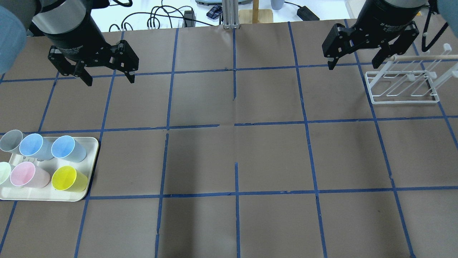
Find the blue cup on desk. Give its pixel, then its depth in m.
(276, 4), 1.181 m
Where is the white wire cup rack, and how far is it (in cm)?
(405, 81), 90.2 cm
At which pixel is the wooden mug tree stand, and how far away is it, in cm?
(255, 15), 113.7 cm
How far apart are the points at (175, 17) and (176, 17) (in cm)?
0.8
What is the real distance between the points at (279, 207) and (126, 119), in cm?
61.7
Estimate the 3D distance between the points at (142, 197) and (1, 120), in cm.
65.3
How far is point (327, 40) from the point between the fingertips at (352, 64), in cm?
9.6
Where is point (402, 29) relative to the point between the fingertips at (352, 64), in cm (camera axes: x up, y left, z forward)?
2.0, -1.1, -13.4
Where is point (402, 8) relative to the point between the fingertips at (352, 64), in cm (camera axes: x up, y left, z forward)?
4.4, 0.1, -15.1
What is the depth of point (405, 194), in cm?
75.8
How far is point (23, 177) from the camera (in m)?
0.790
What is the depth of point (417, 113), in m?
0.864
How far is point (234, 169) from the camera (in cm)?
81.6
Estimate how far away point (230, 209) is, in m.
0.768
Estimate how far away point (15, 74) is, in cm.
103.9
